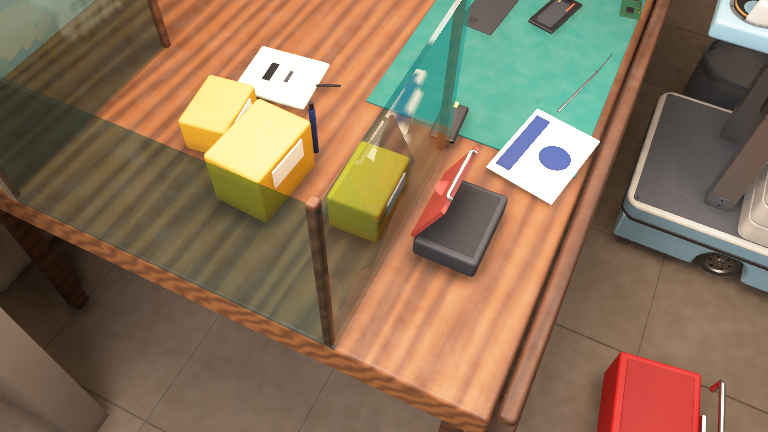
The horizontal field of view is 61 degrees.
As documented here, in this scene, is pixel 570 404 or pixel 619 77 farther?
pixel 570 404

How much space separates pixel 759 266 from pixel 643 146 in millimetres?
509

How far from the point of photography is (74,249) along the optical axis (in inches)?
84.34

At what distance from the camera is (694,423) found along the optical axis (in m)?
1.69

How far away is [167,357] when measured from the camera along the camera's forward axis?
1.94m

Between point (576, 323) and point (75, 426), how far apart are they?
1.45 meters

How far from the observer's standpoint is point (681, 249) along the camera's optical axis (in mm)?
2076

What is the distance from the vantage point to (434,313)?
3.954 feet

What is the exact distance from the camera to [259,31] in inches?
64.74

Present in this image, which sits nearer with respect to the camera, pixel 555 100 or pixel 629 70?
pixel 555 100

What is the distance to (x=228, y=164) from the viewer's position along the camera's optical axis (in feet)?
4.00

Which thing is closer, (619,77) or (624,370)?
(619,77)

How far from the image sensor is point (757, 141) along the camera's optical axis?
177.3 centimetres

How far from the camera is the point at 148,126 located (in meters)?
1.46

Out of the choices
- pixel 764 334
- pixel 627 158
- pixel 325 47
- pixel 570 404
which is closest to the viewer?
pixel 325 47

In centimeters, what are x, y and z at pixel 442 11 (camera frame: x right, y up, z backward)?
(15.2, 53.0, -169.4)

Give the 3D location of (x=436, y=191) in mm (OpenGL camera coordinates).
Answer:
(97, 45, -1212)

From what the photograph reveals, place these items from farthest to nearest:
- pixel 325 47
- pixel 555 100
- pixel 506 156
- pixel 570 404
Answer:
1. pixel 570 404
2. pixel 325 47
3. pixel 555 100
4. pixel 506 156

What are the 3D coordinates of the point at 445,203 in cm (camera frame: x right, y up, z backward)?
(10.7, 2.2, -113.9)

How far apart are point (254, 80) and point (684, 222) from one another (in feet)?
4.40

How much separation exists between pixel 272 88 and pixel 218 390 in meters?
0.91

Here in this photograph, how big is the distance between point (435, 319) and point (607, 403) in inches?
33.44

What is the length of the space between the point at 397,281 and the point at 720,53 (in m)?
1.82
